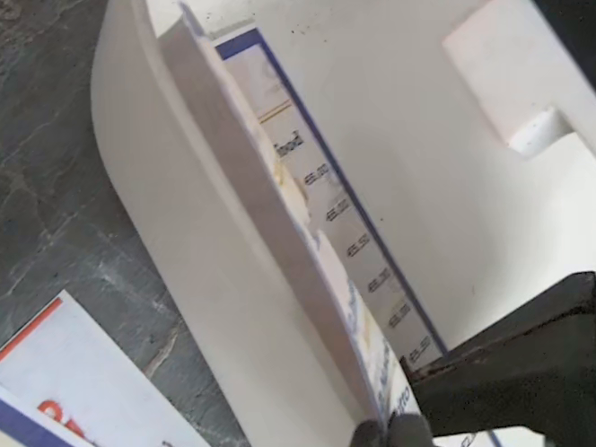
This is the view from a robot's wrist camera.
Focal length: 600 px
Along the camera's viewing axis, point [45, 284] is 157mm out.
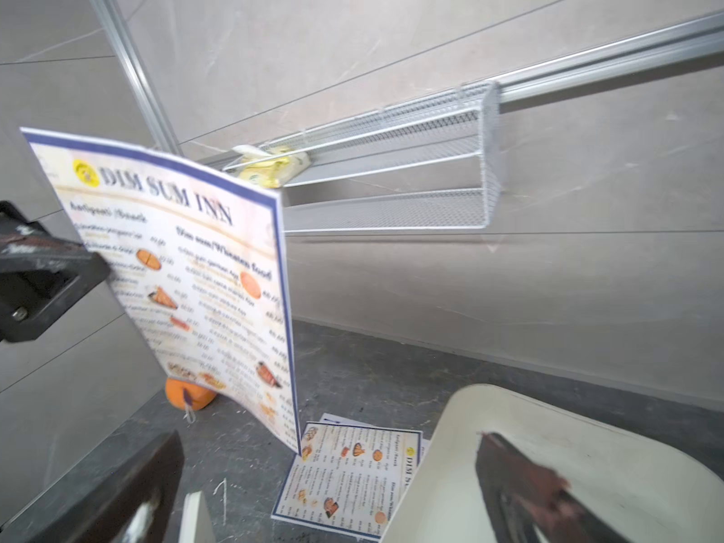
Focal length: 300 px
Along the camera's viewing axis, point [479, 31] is 379mm out.
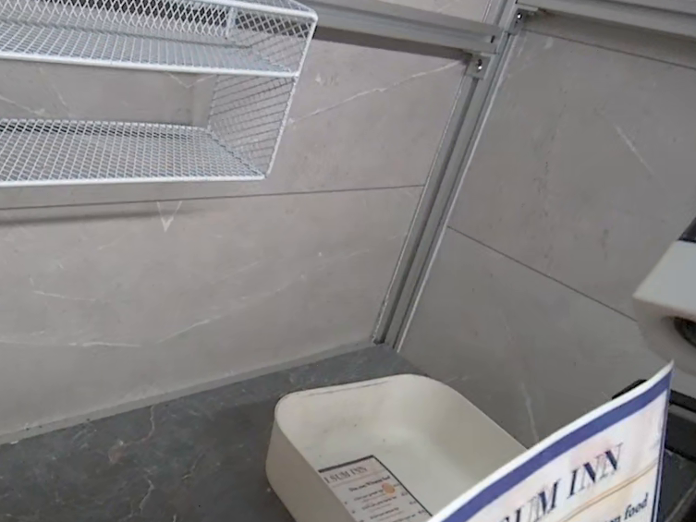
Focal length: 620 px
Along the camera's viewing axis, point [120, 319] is 631mm out.
